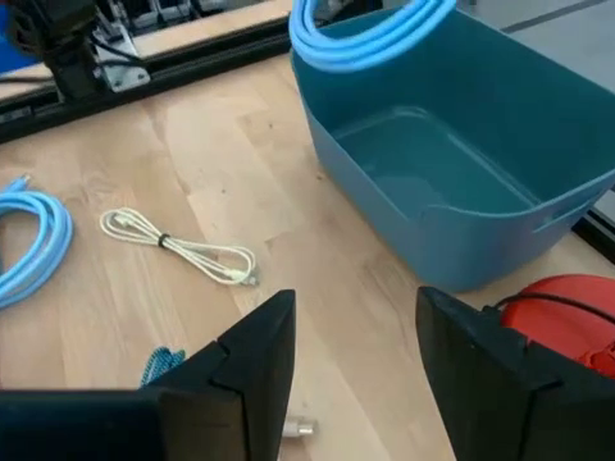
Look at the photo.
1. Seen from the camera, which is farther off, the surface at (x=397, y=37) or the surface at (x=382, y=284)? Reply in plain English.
Seen from the camera, of the surface at (x=397, y=37) and the surface at (x=382, y=284) the further one is the surface at (x=382, y=284).
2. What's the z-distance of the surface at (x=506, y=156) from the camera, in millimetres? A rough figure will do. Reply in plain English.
The camera is separated from the surface at (x=506, y=156) by 407 mm.
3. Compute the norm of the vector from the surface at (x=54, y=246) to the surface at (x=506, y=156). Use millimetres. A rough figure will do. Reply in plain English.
Taking depth into account, the surface at (x=54, y=246) and the surface at (x=506, y=156) are 441 mm apart.
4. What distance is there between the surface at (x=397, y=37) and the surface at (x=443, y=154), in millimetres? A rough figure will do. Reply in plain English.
Measured in 3D, the distance from the surface at (x=397, y=37) to the surface at (x=443, y=154) is 209 mm.
